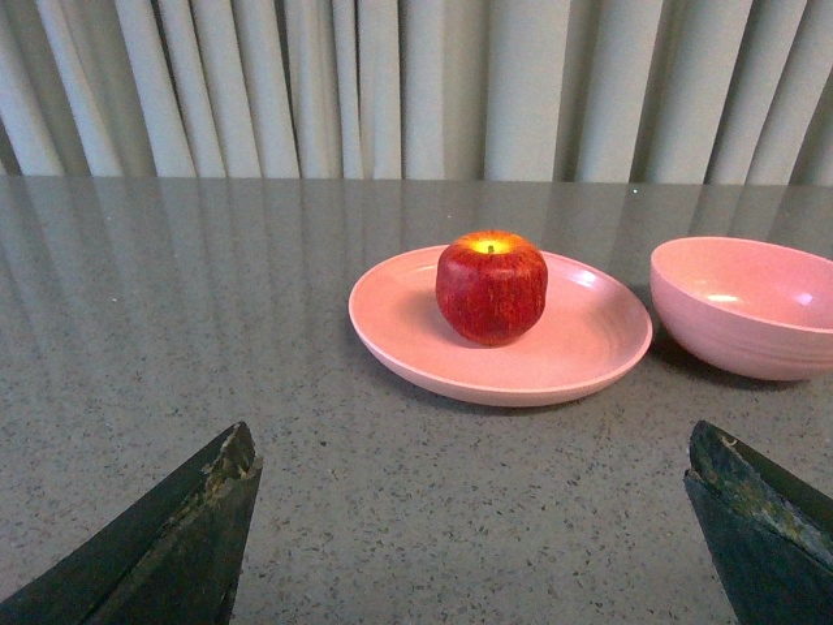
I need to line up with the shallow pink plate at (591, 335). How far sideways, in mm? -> 110 mm to the right
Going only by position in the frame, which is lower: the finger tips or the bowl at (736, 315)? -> the finger tips
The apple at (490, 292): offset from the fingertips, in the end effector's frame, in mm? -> 35 mm to the right, 69 mm down and 195 mm forward
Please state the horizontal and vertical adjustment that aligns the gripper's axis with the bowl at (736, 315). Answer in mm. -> 163 mm to the right and 67 mm down
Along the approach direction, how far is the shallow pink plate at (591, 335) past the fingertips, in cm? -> about 22.1 cm
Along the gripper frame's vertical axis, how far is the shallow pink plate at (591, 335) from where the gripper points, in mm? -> 115 mm down
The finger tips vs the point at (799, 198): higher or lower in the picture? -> lower
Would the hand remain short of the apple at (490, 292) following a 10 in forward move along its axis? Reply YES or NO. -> NO
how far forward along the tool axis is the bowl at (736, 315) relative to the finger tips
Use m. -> about 0.163 m
